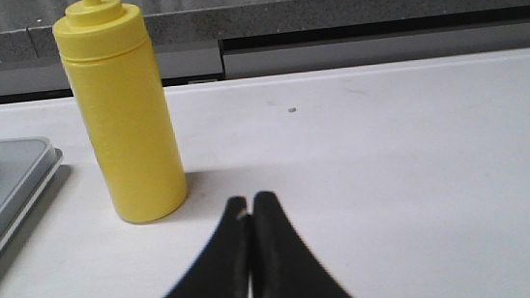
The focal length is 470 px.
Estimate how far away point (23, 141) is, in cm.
44.8
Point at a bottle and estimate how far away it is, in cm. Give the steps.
Location: (109, 62)
Edges: (71, 84), (153, 56)
Size in the image = √((153 - 71)² + (84 - 56)²) = 87 px
Actual size ≈ 5.9 cm
Distance = focal length · actual size / size in the image = 470 · 5.9 / 87 = 31.9 cm
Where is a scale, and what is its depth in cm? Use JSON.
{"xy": [8, 173], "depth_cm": 40.2}
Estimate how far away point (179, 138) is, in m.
0.485
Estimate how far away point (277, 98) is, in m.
0.531
